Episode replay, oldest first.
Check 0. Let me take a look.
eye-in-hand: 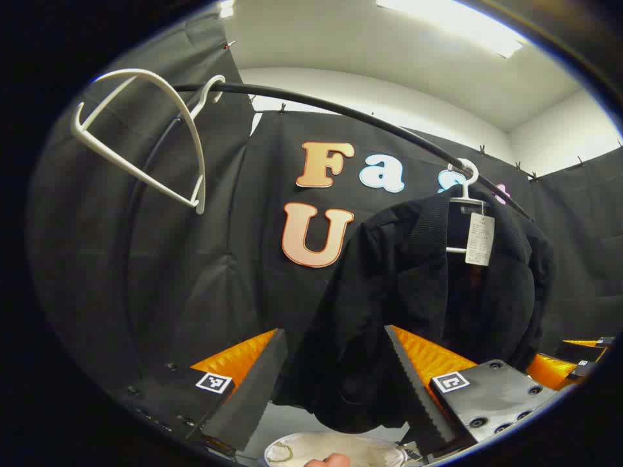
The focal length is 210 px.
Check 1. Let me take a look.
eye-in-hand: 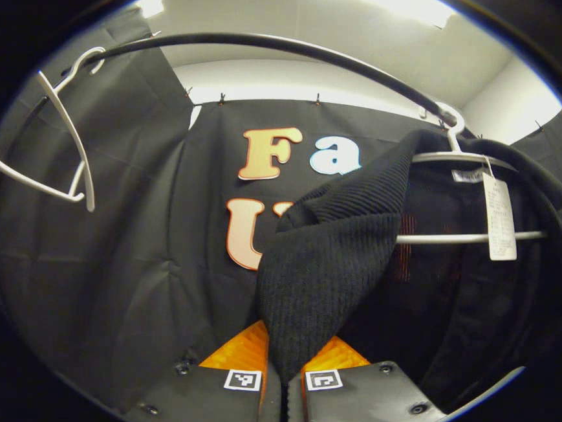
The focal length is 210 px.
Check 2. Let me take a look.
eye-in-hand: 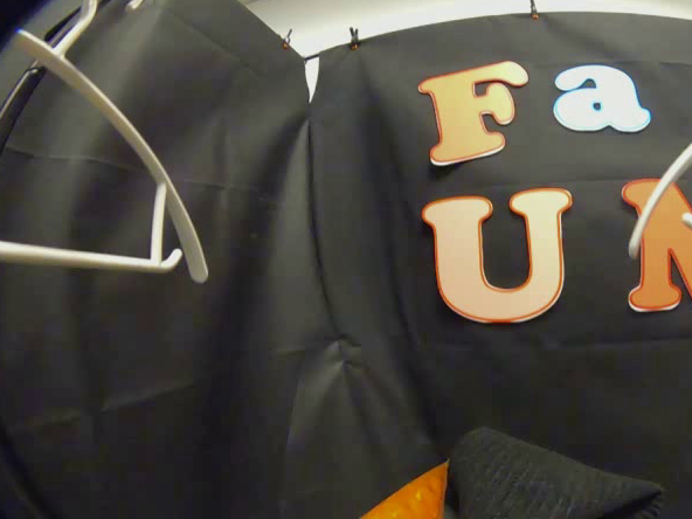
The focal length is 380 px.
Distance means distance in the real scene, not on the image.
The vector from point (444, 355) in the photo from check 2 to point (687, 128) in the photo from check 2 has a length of 82.5 cm.
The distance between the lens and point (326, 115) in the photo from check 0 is 100.0 cm.
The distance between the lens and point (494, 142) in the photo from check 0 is 115.4 cm.
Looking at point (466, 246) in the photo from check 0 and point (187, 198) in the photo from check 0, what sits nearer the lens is point (466, 246) in the photo from check 0.
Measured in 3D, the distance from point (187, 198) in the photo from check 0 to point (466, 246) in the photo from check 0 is 83.7 cm.
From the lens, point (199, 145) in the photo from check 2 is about 65.1 cm away.
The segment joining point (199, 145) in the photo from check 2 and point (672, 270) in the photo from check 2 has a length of 96.7 cm.
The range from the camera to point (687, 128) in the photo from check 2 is 51.1 cm.
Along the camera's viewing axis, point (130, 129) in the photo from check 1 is 55.0 cm out.
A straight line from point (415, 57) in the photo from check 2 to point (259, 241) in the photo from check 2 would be 65.0 cm long.
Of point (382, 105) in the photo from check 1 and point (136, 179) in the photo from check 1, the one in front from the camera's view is point (136, 179) in the photo from check 1.
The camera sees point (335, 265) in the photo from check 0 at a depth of 90.6 cm.
